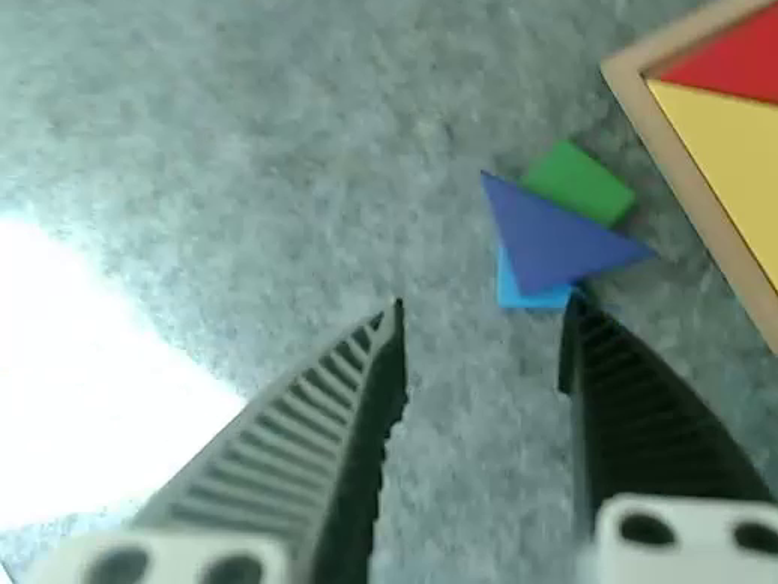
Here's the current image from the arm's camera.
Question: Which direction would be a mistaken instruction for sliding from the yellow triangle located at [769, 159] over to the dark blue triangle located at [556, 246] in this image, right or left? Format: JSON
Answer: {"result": "right"}

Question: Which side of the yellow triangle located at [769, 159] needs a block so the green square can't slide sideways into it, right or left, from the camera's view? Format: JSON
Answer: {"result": "left"}

